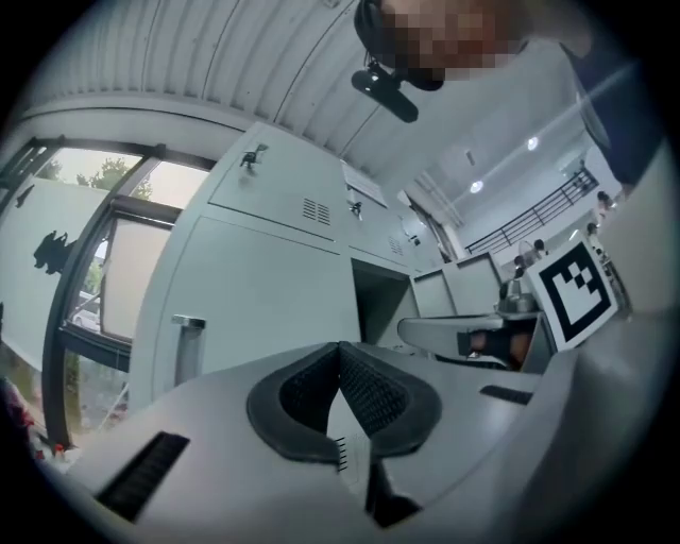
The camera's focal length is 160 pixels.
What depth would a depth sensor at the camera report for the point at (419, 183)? Roughly 403.1 cm
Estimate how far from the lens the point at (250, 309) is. Roughly 19.1 cm
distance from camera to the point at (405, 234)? Roughly 60.9 cm
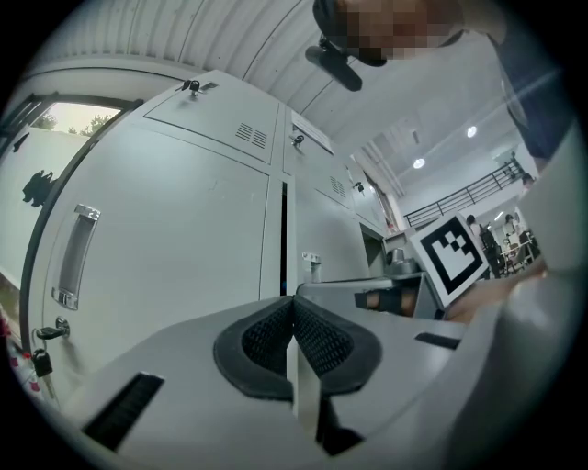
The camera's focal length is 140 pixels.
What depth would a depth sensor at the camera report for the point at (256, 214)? Roughly 20.2 cm
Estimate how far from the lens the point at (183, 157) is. Roughly 15.7 cm
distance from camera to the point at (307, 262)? Roughly 22.6 cm
